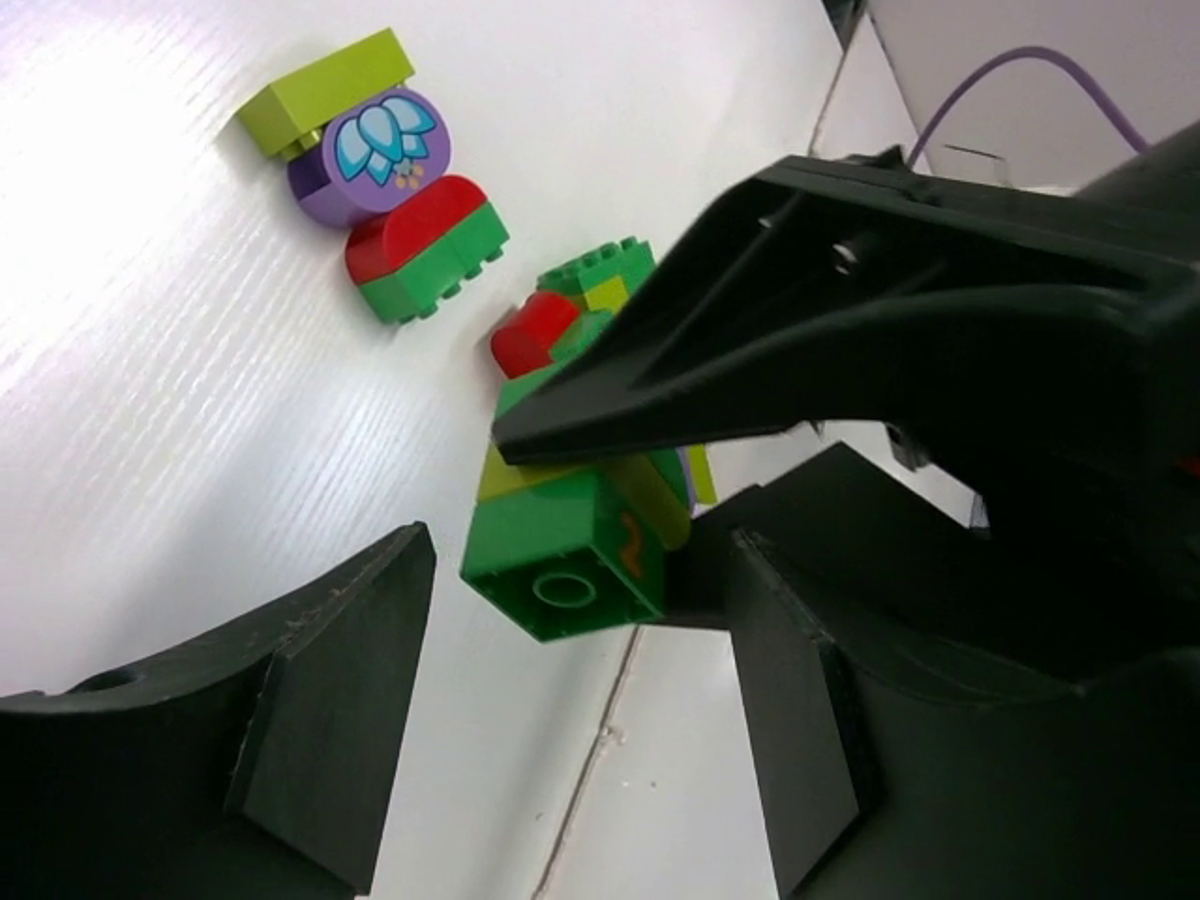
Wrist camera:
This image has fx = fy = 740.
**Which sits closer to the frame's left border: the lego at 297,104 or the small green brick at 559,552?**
The lego

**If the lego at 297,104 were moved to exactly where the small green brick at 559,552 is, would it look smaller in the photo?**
No

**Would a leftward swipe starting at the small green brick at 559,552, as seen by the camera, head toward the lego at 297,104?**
Yes

